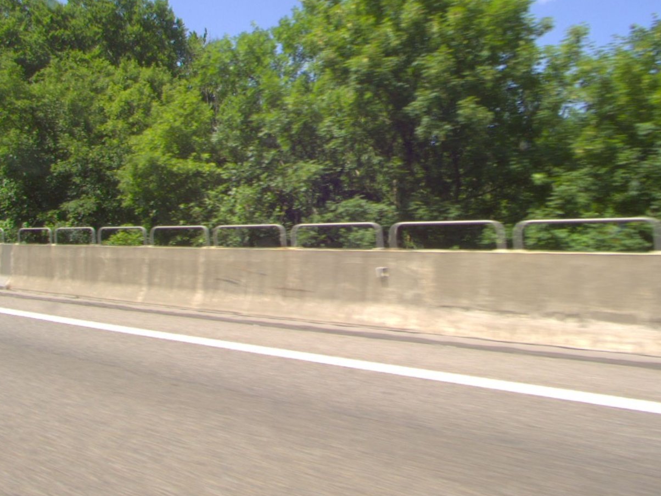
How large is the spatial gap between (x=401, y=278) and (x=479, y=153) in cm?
614

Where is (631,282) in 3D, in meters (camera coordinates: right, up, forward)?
(3.63, -0.39, 6.60)

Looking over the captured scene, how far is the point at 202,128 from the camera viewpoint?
20620 millimetres

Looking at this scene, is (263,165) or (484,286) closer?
(484,286)

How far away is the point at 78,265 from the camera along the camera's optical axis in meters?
12.6

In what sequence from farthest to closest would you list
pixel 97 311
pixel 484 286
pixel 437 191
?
pixel 437 191 → pixel 97 311 → pixel 484 286

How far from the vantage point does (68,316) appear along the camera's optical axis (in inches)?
384

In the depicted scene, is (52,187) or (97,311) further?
(52,187)

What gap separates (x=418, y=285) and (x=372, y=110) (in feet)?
26.0

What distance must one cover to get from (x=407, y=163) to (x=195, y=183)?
9269mm

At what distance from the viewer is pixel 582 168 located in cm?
1174

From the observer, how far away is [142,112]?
85.4 feet

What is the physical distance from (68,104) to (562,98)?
22.1 metres

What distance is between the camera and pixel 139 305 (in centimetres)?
1089

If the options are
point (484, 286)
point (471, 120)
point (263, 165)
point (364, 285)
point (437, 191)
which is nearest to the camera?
point (484, 286)

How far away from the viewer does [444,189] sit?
50.2 feet

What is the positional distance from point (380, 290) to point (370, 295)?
0.62ft

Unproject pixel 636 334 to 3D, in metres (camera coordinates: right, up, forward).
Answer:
(3.61, -0.98, 6.49)

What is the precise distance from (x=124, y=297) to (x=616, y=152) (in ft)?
34.2

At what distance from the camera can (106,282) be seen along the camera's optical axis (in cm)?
1206

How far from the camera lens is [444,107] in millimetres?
13757

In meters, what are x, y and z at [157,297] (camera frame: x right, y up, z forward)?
(-3.52, -0.96, 10.94)

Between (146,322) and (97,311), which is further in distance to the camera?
(97,311)
